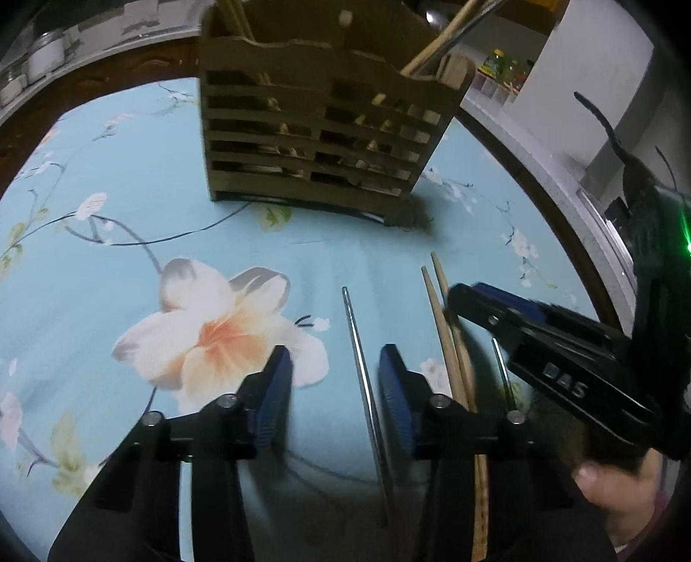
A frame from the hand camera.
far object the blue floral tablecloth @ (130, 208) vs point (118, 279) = The blue floral tablecloth @ (130, 208).
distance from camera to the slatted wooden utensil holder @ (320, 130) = 13.5cm.
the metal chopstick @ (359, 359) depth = 13.8cm.
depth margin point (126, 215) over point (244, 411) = 7.1cm.
